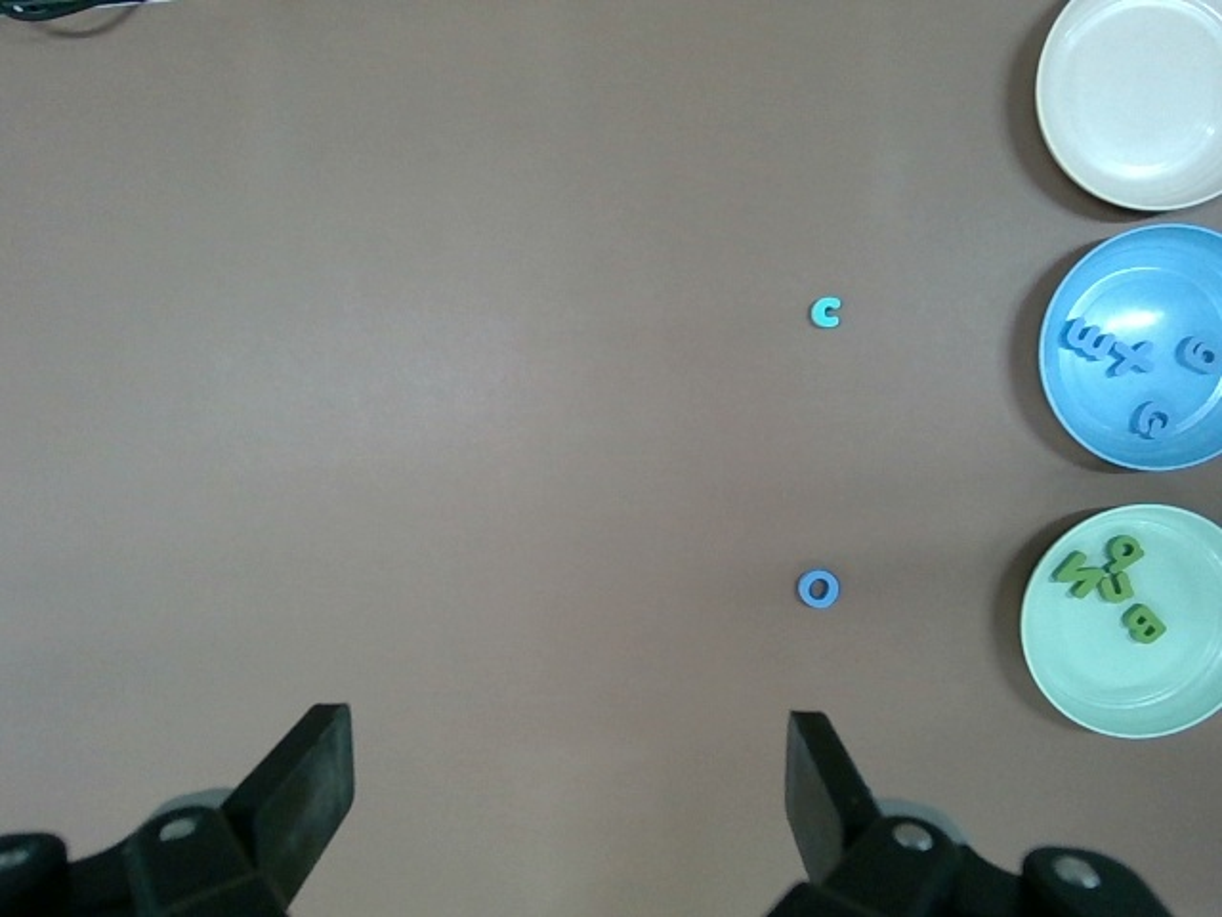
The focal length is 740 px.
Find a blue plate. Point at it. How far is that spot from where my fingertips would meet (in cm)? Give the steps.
Where the fingertips would meet: pixel (570, 746), depth ≈ 16.4 cm
Blue plate: pixel (1079, 411), depth ≈ 61.4 cm
Ahead = object depth - fingertip depth = 61.4 - 16.4 = 45.0 cm
Right of the fingertips ≈ 39.7 cm
Down from the fingertips ≈ -10.8 cm
Total distance = √(ahead² + right² + down²) = √(45.0² + 39.7² + (-10.8)²) = 61.0 cm
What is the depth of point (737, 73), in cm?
61.2
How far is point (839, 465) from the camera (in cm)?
63.2
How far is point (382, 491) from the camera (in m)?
0.64
